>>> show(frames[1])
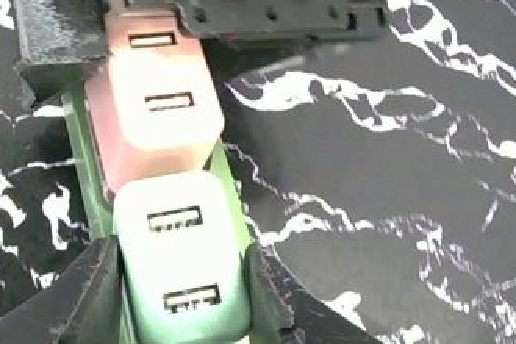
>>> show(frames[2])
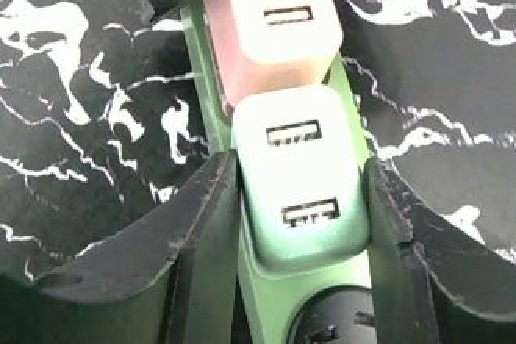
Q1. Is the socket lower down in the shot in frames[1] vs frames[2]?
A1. yes

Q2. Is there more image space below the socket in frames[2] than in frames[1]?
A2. yes

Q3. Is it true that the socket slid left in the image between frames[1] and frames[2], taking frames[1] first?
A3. no

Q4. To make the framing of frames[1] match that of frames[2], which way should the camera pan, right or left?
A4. left

